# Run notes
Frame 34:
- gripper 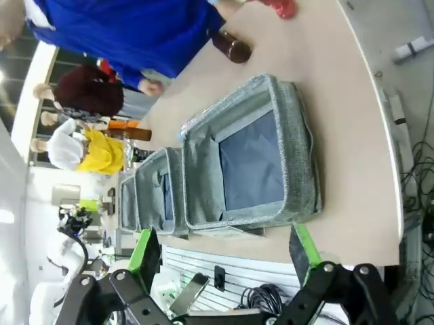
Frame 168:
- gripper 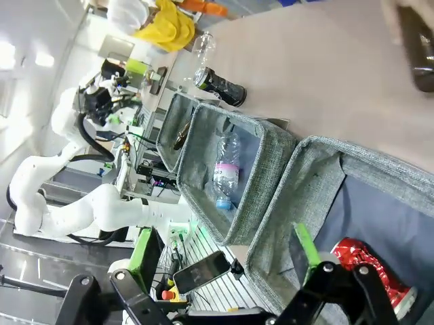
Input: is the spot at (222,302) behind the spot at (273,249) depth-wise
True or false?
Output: True
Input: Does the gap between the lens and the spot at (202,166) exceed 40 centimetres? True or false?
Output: True
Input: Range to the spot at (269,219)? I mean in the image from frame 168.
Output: Approximately 33.4 centimetres.
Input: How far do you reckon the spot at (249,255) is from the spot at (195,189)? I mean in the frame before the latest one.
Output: Estimated: 19.0 centimetres.
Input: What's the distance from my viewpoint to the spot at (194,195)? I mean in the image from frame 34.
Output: About 54.2 centimetres.
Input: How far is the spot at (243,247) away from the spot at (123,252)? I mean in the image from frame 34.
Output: About 219.1 centimetres.
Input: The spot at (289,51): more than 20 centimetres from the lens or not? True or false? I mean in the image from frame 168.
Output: True
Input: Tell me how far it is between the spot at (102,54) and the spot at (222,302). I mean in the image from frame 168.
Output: About 582.6 centimetres apart.
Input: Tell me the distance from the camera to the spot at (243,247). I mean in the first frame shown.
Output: The depth is 47.9 centimetres.
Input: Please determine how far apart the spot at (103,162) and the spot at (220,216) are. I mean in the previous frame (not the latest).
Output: Estimated: 238.7 centimetres.
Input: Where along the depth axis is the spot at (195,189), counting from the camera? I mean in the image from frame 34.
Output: It's 54.9 centimetres away.
